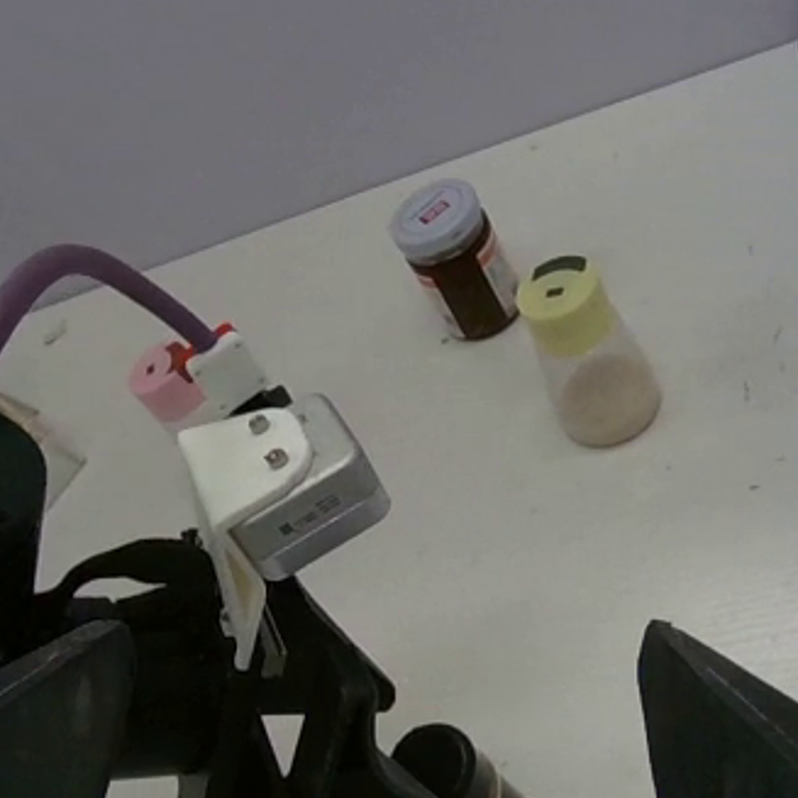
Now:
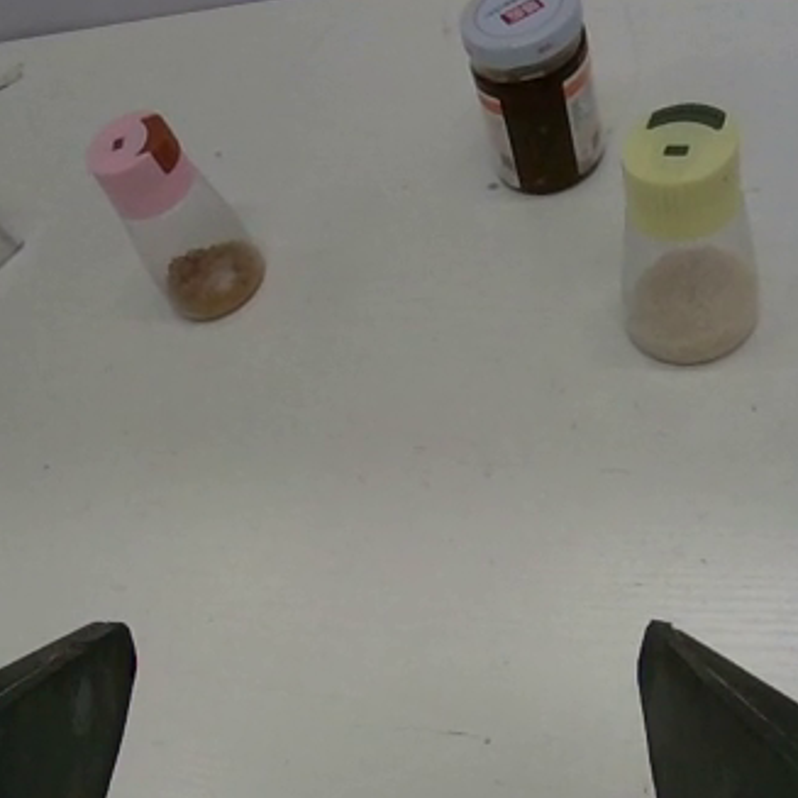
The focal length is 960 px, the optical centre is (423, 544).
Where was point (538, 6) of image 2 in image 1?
[445, 206]
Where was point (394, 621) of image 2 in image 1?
[419, 688]
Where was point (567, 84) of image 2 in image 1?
[480, 255]
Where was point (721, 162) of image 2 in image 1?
[587, 294]
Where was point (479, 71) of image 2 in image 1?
[412, 261]
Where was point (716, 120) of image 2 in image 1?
[580, 265]
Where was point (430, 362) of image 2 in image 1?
[417, 485]
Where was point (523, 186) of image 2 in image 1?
[467, 336]
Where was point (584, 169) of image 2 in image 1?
[511, 313]
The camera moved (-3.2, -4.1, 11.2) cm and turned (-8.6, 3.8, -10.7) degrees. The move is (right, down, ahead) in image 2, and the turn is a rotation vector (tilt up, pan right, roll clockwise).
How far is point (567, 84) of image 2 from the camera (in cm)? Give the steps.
In image 1: (480, 255)
Lens distortion: small
With the camera's turn undone = (480, 255) rotated by (8.6, -3.8, 10.7) degrees = (487, 102)
Parallax in x = 487 - 567 = -80 px
Pixels from centre = 487 - 423 = 64 px
Depth = (focal length × move right - pixels from centre × move ahead) / parallax = (960 × (-3.2) - 64 × 11.2) / (-80) = (-3072 - 716.8) / (-80) = -3788.8 / (-80) = 47.4 cm
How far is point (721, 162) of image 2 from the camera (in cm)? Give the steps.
In image 1: (587, 294)
Lens distortion: small
With the camera's turn undone = (587, 294) rotated by (8.6, -3.8, 10.7) degrees = (588, 168)
Parallax in x = 588 - 721 = -133 px
Pixels from centre = 588 - 423 = 165 px
Depth = (focal length × move right - pixels from centre × move ahead) / parallax = (960 × (-3.2) - 165 × 11.2) / (-133) = (-3072 - 1848) / (-133) = -4920 / (-133) = 37.0 cm
